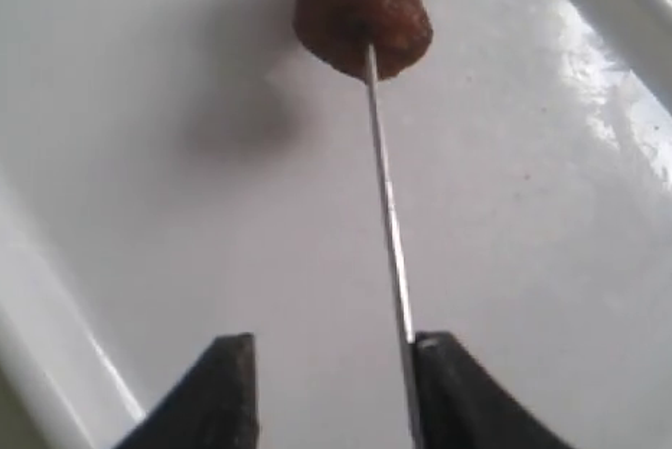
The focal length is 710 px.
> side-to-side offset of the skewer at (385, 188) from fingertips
Just about 0.5 inches right.
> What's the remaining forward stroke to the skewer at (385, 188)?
Still 2.5 inches.
